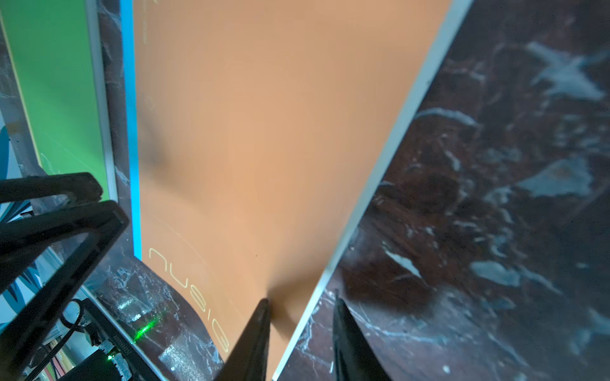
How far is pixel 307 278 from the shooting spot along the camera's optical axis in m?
0.110

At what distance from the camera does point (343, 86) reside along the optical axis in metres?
0.076

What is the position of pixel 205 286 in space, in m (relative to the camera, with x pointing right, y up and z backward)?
(-0.071, -0.069, -0.159)

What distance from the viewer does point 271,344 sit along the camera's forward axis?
0.140 meters

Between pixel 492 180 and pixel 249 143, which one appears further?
pixel 249 143

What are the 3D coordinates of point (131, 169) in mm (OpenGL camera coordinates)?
(-128, 13, -162)

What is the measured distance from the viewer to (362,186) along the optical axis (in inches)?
3.32

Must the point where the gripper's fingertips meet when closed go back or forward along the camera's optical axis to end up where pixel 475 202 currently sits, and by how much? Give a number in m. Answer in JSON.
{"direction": "back", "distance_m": 0.026}

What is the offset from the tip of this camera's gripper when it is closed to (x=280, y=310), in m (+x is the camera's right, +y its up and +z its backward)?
(-0.012, -0.017, -0.031)

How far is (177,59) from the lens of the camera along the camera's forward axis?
106 millimetres

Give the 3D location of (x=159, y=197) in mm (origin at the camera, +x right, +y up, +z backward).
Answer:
(-101, -6, -153)

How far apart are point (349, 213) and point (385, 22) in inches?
2.48

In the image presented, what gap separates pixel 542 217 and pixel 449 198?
0.076 ft

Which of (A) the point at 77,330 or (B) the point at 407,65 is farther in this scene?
(A) the point at 77,330

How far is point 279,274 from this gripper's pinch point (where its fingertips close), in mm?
27

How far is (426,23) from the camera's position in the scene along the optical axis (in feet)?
0.205

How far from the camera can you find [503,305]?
0.073 metres

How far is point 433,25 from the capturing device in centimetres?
6.2

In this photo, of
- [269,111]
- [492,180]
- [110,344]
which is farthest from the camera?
[110,344]

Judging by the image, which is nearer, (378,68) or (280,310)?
(378,68)

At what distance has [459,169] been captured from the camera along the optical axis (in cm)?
6.9

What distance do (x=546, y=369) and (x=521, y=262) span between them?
0.038 m

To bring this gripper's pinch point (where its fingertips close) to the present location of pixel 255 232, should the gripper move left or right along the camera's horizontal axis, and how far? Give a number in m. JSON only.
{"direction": "left", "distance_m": 0.025}

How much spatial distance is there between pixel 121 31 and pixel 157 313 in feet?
0.744

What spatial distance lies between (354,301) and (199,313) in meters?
0.138

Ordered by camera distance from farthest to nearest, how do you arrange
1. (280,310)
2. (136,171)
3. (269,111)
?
(136,171) > (280,310) > (269,111)
